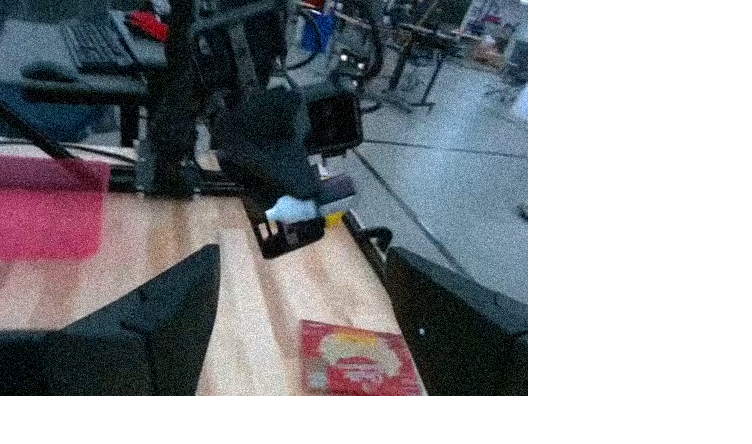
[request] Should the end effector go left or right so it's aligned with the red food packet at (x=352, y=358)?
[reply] right
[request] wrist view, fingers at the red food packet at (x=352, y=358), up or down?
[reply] down
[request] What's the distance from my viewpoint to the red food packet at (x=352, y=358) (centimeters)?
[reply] roughly 48.4 centimetres
